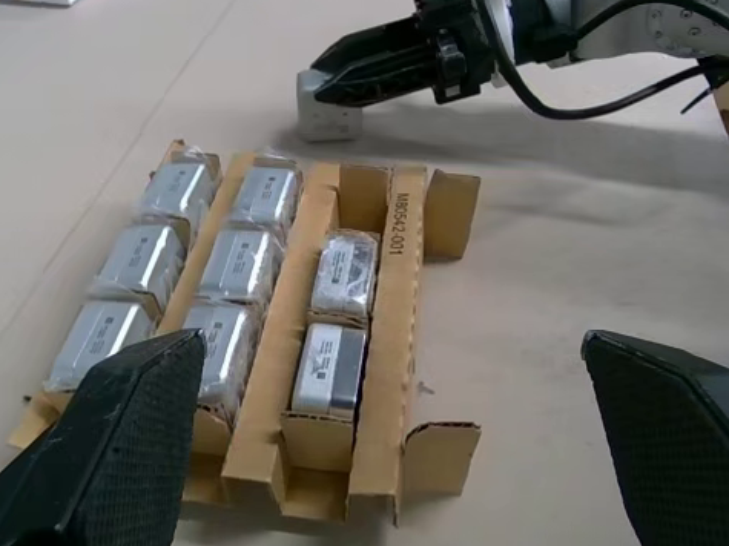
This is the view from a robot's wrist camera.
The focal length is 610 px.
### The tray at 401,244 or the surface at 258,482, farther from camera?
The tray at 401,244.

